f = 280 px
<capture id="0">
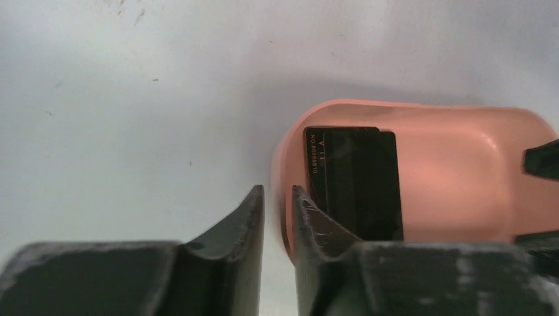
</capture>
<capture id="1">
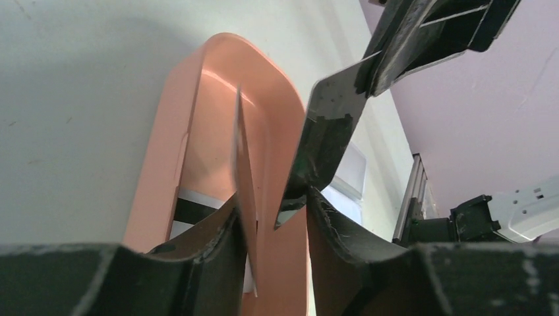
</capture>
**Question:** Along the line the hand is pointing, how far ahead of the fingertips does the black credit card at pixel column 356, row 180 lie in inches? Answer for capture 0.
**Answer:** 1 inch

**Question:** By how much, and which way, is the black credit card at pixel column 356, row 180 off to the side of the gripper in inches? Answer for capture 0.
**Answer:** right 2 inches

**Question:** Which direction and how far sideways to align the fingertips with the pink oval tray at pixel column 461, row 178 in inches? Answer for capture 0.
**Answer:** right 5 inches

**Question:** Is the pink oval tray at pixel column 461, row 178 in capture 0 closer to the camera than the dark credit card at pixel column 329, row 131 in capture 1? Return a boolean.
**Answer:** false

